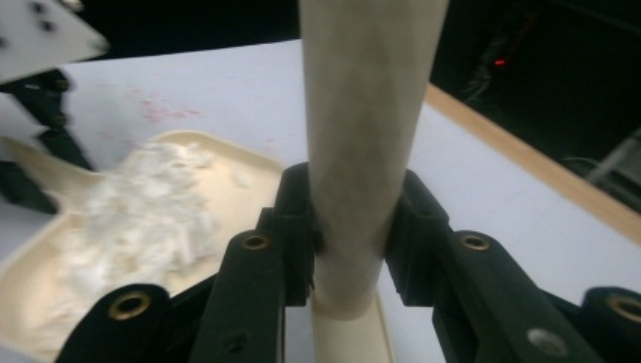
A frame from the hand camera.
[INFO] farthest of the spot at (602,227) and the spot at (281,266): spot at (602,227)
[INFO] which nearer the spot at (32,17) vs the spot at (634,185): spot at (32,17)
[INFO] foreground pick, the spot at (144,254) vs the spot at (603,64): spot at (144,254)
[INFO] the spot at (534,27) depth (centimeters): 152.6
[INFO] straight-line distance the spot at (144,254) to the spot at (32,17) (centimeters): 13.2
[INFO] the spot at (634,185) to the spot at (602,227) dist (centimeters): 149.1
